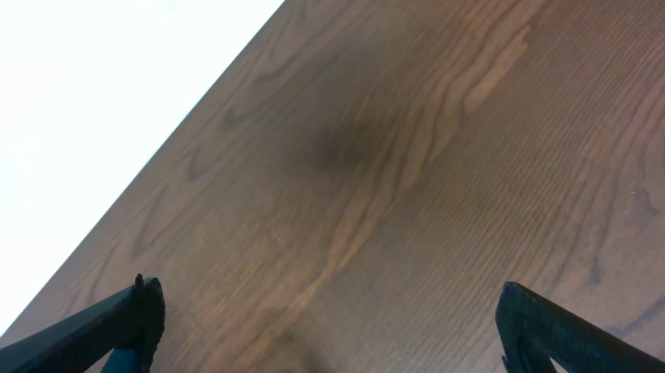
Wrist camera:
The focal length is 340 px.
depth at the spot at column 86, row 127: 433 mm
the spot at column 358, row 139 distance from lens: 409 mm
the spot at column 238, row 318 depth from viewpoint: 393 mm
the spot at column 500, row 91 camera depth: 365 mm
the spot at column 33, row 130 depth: 394 mm
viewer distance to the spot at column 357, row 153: 403 mm
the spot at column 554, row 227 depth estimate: 310 mm
